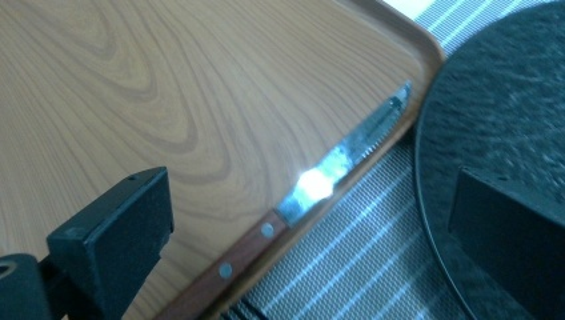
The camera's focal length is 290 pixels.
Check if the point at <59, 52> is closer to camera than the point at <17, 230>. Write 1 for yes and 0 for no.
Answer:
0
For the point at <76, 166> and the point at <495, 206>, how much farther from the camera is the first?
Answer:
It's 3.8 inches deeper.
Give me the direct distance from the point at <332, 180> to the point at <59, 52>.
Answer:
About 8.0 inches, straight-line.
